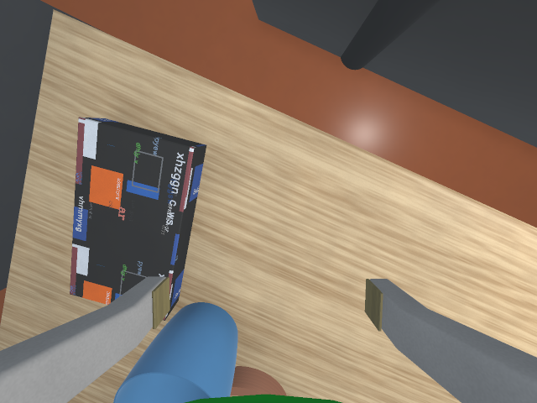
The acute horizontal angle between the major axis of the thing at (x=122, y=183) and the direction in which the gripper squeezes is 77 degrees.
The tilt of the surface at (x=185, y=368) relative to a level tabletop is 90 degrees.
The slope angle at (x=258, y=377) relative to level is 90 degrees.
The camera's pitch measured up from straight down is 16 degrees.
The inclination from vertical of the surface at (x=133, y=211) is 90 degrees.
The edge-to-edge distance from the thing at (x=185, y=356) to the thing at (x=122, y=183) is 5 mm.
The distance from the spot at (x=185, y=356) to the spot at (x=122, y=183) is 137 mm.
